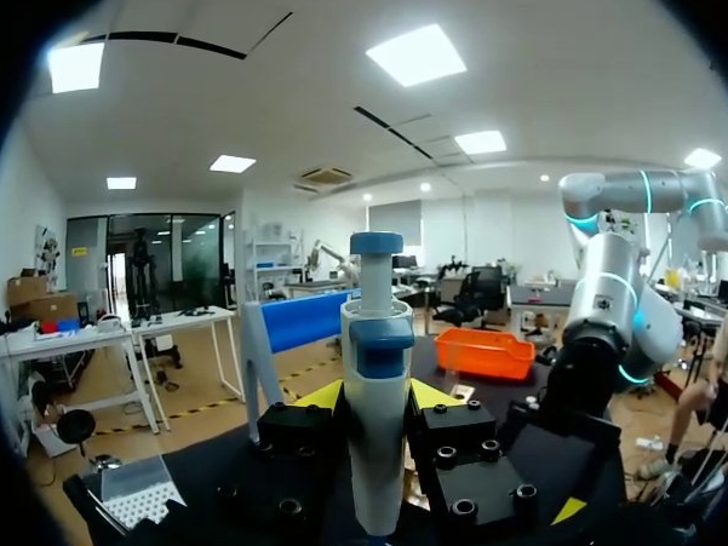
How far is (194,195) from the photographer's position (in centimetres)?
439.8

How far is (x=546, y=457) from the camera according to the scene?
10.36 inches

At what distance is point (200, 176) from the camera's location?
3.483m

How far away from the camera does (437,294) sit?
4336mm

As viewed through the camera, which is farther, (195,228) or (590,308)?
(195,228)

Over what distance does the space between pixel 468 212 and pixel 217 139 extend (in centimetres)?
488.4

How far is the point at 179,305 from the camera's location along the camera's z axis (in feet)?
14.707

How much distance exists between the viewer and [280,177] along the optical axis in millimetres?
4175

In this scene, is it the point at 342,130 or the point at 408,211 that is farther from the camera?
the point at 408,211

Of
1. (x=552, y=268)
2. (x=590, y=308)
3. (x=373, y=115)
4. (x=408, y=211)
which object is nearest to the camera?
(x=590, y=308)

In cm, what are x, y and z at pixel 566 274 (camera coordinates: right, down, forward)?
(396.5, -3.4, 392.5)

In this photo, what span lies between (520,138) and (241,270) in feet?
16.795

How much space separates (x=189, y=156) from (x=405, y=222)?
4.821 meters

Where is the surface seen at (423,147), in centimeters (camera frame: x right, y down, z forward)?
(79.4, -174.2, 317.3)

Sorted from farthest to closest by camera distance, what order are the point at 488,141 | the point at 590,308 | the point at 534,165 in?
the point at 534,165
the point at 488,141
the point at 590,308

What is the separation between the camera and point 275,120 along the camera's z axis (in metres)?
2.333

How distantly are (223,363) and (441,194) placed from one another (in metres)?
5.077

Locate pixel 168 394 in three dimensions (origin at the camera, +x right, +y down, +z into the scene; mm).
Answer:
(-1766, 1043, 1615)

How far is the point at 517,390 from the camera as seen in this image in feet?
1.671

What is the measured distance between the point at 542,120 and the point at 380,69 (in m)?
1.841

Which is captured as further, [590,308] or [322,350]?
[322,350]

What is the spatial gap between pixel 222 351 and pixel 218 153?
8.651 feet

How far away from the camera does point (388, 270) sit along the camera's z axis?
95mm
